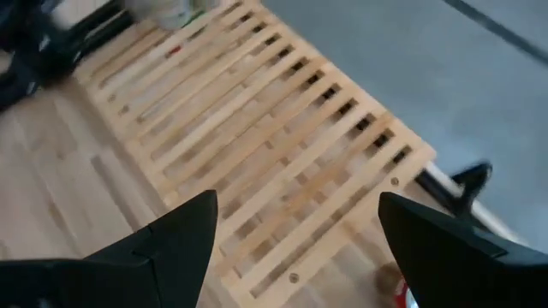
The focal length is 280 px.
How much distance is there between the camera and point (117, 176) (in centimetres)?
50.2

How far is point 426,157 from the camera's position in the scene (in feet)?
0.958

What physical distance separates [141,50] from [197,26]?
82mm

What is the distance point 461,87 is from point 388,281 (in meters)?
1.372

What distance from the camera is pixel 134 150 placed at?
328 millimetres

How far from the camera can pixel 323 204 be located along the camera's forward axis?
0.285 m

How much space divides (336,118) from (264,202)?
13.4 centimetres

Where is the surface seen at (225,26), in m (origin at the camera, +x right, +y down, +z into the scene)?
(-0.073, -0.173, 0.375)

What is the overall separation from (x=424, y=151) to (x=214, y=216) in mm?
265

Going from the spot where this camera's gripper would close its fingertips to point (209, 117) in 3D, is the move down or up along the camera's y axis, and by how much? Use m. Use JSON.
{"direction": "up", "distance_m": 0.062}

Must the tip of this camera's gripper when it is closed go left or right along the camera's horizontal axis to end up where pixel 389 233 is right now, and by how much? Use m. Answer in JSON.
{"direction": "right", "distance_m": 0.028}

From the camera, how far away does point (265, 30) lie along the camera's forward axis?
36.6 cm

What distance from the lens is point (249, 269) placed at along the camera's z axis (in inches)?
10.90

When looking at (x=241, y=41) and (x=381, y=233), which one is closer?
(x=241, y=41)

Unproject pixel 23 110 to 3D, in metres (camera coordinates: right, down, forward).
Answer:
(-0.530, -0.089, 0.570)

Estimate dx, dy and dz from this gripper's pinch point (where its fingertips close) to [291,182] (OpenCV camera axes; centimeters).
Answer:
(0.3, 1.2, 19.1)

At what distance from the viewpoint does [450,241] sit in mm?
69

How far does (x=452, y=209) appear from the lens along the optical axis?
417 mm

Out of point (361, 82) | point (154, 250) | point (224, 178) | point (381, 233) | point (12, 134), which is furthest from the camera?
point (361, 82)

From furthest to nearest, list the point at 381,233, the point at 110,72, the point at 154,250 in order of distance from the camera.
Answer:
the point at 381,233 > the point at 110,72 > the point at 154,250

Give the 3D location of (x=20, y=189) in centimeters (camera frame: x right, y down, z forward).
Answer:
(-48.3, 6.6, 51.2)

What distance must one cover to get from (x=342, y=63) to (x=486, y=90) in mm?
736

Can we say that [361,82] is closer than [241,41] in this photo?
No

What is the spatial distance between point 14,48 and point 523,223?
1.771m

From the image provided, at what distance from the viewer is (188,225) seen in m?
0.076

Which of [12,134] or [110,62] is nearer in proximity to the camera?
[110,62]

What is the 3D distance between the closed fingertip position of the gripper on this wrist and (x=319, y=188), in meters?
0.186
